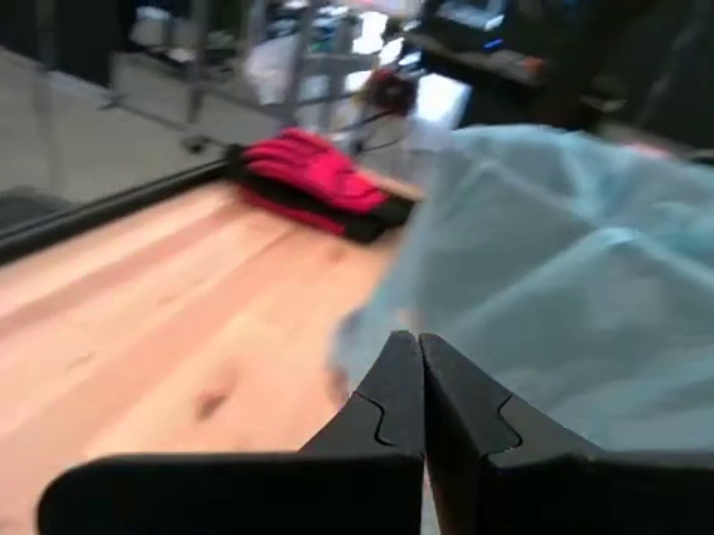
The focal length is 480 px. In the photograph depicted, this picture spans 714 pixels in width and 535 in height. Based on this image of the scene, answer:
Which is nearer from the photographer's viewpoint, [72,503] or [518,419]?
[72,503]

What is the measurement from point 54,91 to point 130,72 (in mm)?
731

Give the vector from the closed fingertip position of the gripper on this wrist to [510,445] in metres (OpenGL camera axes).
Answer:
(0.004, -0.001, 0.051)

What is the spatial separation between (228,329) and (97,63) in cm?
338.3

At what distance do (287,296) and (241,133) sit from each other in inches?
111.45

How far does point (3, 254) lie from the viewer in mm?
413

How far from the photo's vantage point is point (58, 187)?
2.038 meters

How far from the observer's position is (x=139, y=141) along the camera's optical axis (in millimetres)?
2674

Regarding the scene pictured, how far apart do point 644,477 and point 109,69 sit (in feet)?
12.139

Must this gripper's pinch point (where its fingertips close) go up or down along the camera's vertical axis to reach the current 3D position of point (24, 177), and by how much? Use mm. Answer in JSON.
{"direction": "up", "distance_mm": 391}

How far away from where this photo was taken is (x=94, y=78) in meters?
3.169

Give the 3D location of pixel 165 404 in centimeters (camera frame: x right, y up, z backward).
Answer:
(-13.2, -9.5, -33.6)

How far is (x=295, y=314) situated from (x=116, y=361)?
159 millimetres

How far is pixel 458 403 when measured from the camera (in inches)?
2.75

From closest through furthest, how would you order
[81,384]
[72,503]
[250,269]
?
1. [72,503]
2. [81,384]
3. [250,269]

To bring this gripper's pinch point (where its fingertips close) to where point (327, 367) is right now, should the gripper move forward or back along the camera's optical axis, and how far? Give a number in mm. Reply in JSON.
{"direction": "forward", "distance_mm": 301}

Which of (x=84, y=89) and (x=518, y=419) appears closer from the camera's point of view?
(x=518, y=419)

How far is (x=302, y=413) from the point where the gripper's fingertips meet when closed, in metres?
0.273

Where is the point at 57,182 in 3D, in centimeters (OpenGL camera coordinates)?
(-126.6, 36.1, -208.1)

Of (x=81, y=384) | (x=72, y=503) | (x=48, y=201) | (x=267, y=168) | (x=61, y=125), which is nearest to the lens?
(x=72, y=503)

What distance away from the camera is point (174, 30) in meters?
3.444

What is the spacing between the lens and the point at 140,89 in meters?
3.334

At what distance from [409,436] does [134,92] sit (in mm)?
3740

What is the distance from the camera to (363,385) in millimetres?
76

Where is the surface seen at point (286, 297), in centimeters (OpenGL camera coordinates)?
(-6.9, -3.0, -48.0)

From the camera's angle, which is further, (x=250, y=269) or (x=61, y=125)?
(x=61, y=125)

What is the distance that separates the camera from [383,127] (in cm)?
326.0
